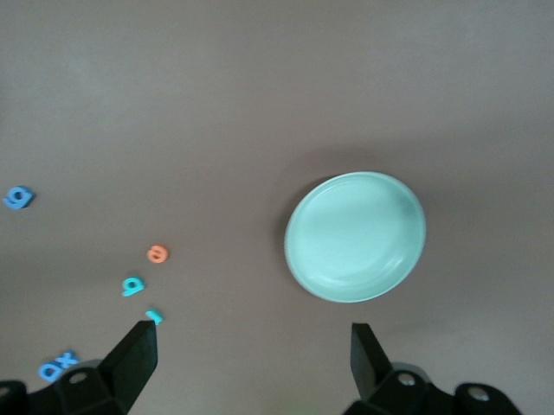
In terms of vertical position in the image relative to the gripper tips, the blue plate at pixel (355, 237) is further up.
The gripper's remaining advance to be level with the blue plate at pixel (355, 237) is 32.7 cm.
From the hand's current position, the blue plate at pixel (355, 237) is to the right.
